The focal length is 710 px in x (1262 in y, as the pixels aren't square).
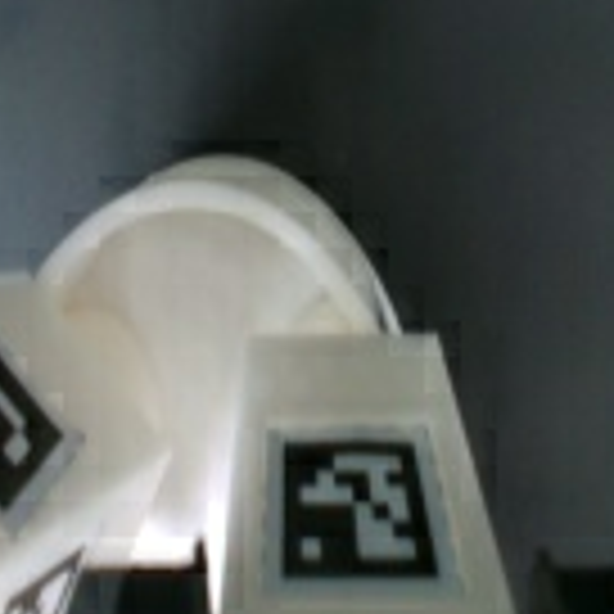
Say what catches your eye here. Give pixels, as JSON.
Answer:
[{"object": "held leg", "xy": [363, 422]}, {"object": "seat", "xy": [209, 214]}]

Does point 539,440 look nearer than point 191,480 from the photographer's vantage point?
No

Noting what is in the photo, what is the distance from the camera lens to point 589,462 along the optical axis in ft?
0.547

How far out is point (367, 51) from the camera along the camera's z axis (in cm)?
16.0

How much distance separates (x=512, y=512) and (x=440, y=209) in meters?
0.044

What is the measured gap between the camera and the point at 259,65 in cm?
16.3

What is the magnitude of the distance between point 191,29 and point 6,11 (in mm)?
44

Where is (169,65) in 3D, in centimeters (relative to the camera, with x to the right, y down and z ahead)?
(-3.2, -3.2, 16.5)

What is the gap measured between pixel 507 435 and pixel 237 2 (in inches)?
3.34

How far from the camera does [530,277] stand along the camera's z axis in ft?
0.533

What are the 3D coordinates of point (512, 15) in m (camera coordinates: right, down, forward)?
(0.046, -0.036, 0.156)

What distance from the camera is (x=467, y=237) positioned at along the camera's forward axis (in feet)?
0.534

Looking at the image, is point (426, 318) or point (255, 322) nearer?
point (255, 322)

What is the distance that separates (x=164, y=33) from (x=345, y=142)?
4.4cm

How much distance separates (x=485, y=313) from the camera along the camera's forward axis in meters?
0.165

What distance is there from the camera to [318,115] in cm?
16.3

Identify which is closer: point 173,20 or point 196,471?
point 196,471

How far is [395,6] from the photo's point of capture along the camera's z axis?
0.518 feet
